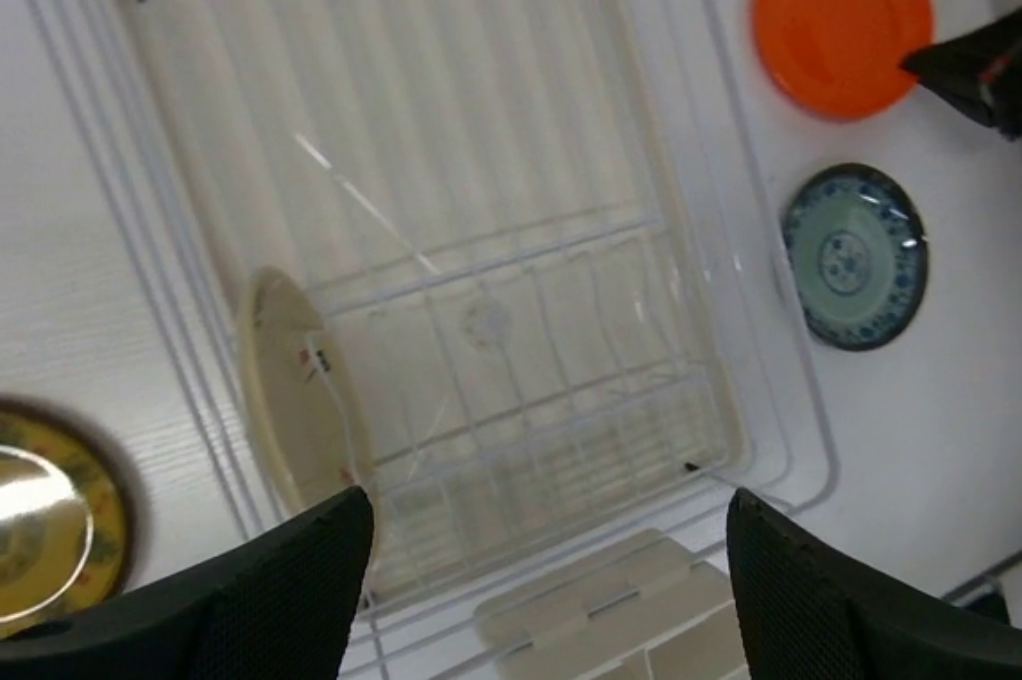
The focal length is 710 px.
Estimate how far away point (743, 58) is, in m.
0.54
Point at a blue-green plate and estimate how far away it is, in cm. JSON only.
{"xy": [854, 258], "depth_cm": 57.5}
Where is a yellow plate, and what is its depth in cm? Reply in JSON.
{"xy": [47, 530], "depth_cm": 38.8}
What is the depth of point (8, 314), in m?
0.38
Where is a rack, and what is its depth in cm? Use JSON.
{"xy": [786, 432], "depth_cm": 56.0}
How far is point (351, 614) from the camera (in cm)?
13.3
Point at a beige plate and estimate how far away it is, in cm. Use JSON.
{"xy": [296, 407], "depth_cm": 31.6}
